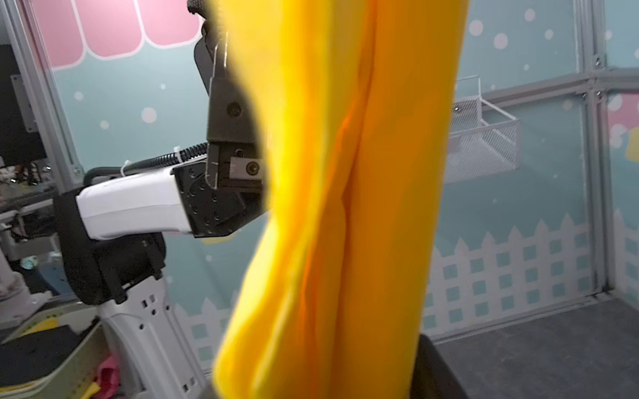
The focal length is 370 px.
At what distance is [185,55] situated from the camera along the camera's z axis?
2.190 ft

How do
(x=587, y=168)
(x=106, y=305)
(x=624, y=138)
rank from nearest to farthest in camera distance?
(x=106, y=305) → (x=624, y=138) → (x=587, y=168)

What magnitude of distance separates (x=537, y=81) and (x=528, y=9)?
0.133 m

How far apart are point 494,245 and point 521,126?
9.66 inches

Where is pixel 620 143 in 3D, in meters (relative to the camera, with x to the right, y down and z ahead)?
(0.590, -0.104, 0.692)

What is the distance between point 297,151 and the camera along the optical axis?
0.202 feet

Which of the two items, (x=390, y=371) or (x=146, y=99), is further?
(x=146, y=99)

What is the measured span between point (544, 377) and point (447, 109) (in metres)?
0.720

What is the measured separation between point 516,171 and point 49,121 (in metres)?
0.903

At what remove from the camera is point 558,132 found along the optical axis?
73.5 centimetres

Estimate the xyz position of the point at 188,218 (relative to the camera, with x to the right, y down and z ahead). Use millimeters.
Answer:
(-108, 12, 314)

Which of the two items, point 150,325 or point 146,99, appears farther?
point 146,99

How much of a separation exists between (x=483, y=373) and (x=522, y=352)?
0.086 meters

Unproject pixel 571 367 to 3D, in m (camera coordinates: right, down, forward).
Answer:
(0.420, 0.257, 0.632)

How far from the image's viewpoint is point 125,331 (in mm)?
431

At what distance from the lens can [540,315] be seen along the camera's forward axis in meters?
0.758

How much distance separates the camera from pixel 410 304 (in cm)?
7.5

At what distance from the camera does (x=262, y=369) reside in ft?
0.223

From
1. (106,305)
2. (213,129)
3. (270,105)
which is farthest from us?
(106,305)

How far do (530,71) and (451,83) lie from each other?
78.6 centimetres

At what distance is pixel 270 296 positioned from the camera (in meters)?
0.066

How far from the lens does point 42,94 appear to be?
0.655 m
